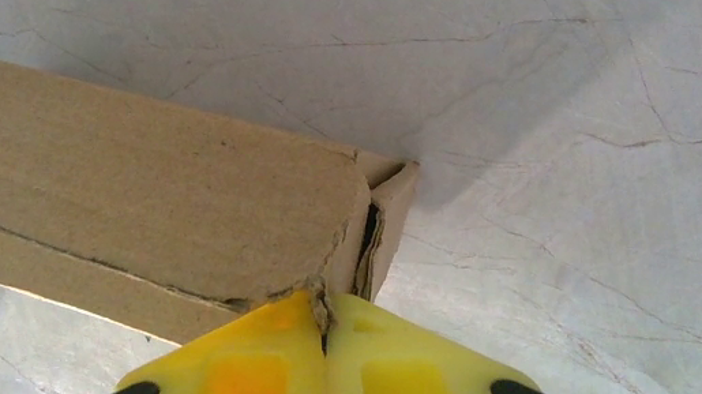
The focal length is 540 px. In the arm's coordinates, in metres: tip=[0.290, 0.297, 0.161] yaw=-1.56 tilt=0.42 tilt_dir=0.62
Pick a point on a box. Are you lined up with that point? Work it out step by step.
Box: pixel (162, 217)
Spot straight below the gripper: (374, 225)
Error right in the picture ≈ -0.042 m
Error up in the picture ≈ 0.011 m
Picture right, in the arm's axes = (cos(yaw), sin(yaw)) = (cos(-1.56), sin(-1.56)) = (0.011, -1.000)
Picture up, in the arm's axes = (-sin(yaw), cos(yaw)) = (1.000, 0.011)
Move = error right × picture right + error up × picture up = -0.042 × (0.011, -1.000) + 0.011 × (1.000, 0.011) = (0.011, 0.042) m
Target = tip + move = (0.290, 0.297) + (0.011, 0.042) = (0.301, 0.339) m
Length of the move = √(0.011² + 0.042²) = 0.043 m
Lined up (within 0.02 m)? 0.043 ≥ 0.02, so no
